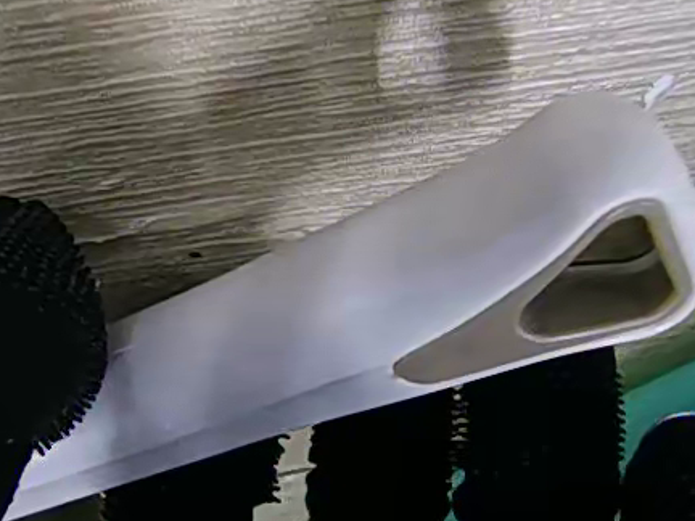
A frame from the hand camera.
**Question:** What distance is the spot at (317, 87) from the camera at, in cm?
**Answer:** 9.2 cm.

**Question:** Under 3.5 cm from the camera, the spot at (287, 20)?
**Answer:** Nope.

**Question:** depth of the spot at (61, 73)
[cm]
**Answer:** 8.4 cm.

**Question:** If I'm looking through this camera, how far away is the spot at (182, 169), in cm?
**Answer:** 9.7 cm.

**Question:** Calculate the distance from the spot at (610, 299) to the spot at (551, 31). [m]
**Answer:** 0.028 m.

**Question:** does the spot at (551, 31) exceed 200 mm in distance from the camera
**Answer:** Nope.

